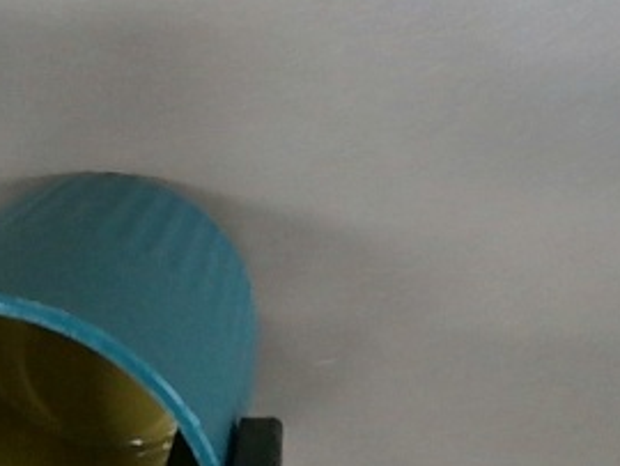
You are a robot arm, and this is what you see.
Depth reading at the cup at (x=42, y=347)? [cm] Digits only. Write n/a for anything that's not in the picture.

21.6

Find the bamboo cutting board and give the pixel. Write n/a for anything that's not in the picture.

n/a

